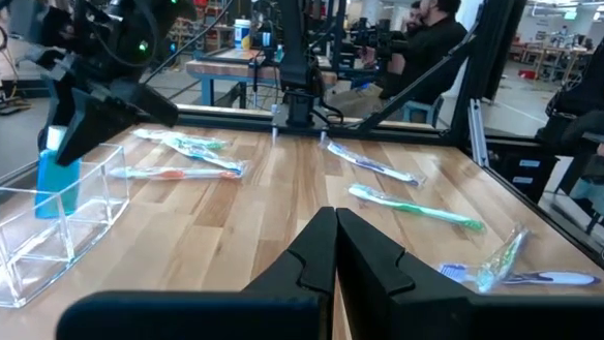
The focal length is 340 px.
is the spot at (x=144, y=221) further away than 0.2 m from cam
(Y/N) -> Y
How far is the spot at (x=131, y=213) from where the picture was taken (metres)? Reply in plain English. -> Roughly 0.448 m from the viewpoint.
How far is the spot at (x=520, y=219) from the spot at (x=318, y=190) (metres)? Reply in plain English. -> That's roughly 0.333 m.
What's the as-the-crow-flies distance from the spot at (x=543, y=220) to the spot at (x=131, y=213) (metres)? Reply in plain English. -> Somewhere around 0.631 m.
What distance separates the spot at (x=144, y=221) from the spot at (x=276, y=308) (metres)? Reply in plain English. -> Just about 0.452 m.
